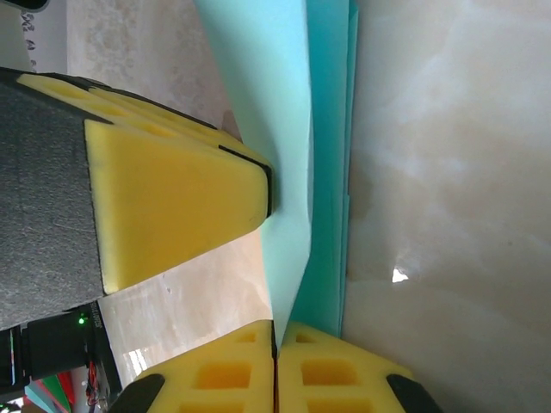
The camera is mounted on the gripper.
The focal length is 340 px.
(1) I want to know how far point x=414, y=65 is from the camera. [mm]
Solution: approx. 65 mm
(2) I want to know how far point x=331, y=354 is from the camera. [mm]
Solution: approx. 72 mm
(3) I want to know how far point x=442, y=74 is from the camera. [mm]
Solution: approx. 61 mm
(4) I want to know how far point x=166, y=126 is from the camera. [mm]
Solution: approx. 84 mm
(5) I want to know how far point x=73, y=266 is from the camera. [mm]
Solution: approx. 62 mm
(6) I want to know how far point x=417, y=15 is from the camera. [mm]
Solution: approx. 64 mm
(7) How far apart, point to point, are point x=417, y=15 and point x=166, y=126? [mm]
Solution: approx. 60 mm
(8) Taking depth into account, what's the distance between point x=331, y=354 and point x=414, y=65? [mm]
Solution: approx. 61 mm
